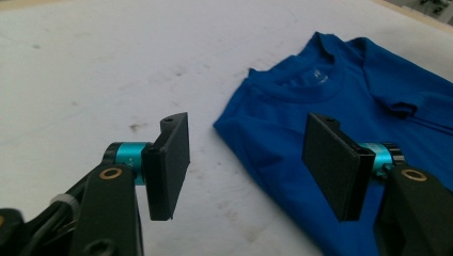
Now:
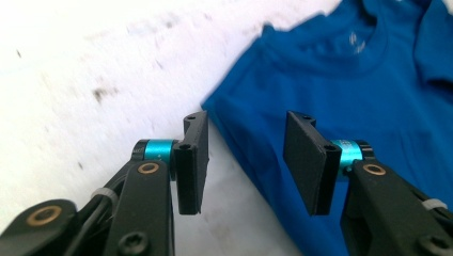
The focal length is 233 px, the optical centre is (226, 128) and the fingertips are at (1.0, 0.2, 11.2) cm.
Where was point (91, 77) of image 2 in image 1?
[127, 116]
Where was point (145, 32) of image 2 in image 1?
[162, 81]
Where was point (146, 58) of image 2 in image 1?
[165, 99]
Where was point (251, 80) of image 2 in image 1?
[243, 111]
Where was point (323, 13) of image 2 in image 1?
[293, 55]
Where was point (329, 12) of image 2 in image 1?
[298, 54]
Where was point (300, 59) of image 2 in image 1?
[279, 92]
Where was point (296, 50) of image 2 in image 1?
[275, 85]
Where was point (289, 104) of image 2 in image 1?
[273, 125]
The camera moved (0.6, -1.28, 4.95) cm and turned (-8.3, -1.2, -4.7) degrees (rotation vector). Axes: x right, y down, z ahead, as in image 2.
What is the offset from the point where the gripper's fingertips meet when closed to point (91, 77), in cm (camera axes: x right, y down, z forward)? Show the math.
Match in image 1: (127, 116)
Lens distortion: small
Without the rotation = (127, 116) rotated by (8.3, 1.2, 4.7) degrees = (133, 74)
Disparity in x = 133 − 91 = 42 px
Pixels from centre = 133 − 226 = -93 px
Depth = (focal length × move right − pixels from centre × move ahead) ÷ disparity = (233 × 0.6 − (-93) × 4.95) ÷ 42 = (139.8 − (-460.35)) ÷ 42 = 600.15 ÷ 42 = 14.3 cm
Right of the camera = (x − centre x) × depth ÷ focal length = (91 − 226) × 14.3 ÷ 233 = -8.3 cm
Down from the camera = (y − centre y) × depth ÷ focal length = (77 − 128) × 14.3 ÷ 233 = -3.1 cm
From the fingertips = (right, down, depth) − fingertips = (-8.3, -3.1, 14.3) − (1.0, 0.2, 11.2) = (-9.3, -3.3, 3.1) cm
Between the fingers? no
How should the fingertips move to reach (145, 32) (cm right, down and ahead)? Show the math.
Match in image 1: (162, 81)
Lens distortion: small
Without the rotation = (162, 81) rotated by (8.3, 1.2, 4.7) degrees = (170, 40)
Disparity in x = 170 − 145 = 25 px
Pixels from centre = 170 − 226 = -56 px
Depth = (focal length × move right − pixels from centre × move ahead) ÷ disparity = (233 × 0.6 − (-56) × 4.95) ÷ 25 = (139.8 − (-277.2)) ÷ 25 = 417 ÷ 25 = 16.7 cm
Right of the camera = (x − centre x) × depth ÷ focal length = (145 − 226) × 16.7 ÷ 233 = -5.8 cm
Down from the camera = (y − centre y) × depth ÷ focal length = (32 − 128) × 16.7 ÷ 233 = -6.9 cm
From the fingertips = (right, down, depth) − fingertips = (-5.8, -6.9, 16.7) − (1.0, 0.2, 11.2) = (-6.8, -7.1, 5.5) cm
Between the fingers? no
